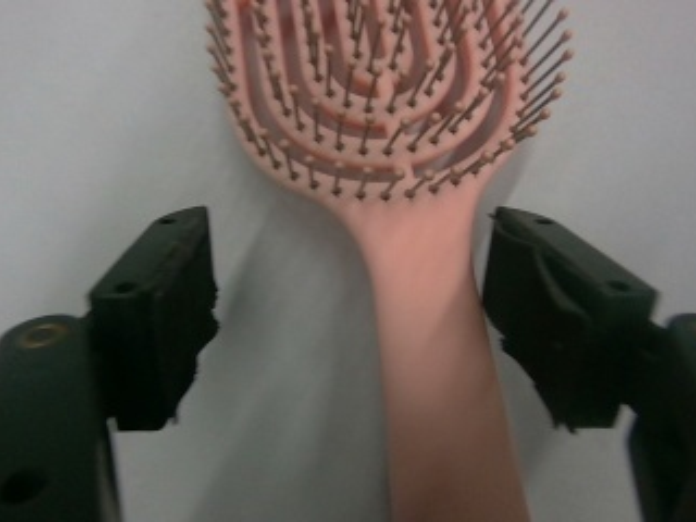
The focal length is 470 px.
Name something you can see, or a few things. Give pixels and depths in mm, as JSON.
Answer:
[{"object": "brush handle", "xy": [436, 349], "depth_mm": 91}]

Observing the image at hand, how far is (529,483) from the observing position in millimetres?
111

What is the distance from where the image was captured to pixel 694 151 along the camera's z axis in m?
0.122

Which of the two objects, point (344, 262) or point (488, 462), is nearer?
point (488, 462)

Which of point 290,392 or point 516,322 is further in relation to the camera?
point 290,392

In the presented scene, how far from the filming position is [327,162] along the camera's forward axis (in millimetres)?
94

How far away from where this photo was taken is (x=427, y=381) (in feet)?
0.294

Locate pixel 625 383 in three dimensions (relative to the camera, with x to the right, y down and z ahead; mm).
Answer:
(42, 19, 74)

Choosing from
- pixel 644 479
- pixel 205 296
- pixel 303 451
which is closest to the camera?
pixel 644 479

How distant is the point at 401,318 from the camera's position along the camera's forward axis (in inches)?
3.63

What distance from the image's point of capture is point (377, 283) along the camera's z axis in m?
0.094

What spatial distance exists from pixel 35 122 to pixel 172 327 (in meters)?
0.082

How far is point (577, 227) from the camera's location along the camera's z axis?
119mm

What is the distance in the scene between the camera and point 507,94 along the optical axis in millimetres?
98

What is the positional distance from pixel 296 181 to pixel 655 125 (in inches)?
3.68

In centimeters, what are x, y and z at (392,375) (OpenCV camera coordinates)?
(0.8, 2.2, 9.1)

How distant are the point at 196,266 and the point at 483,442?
6.1 cm

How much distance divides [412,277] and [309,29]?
0.052 m
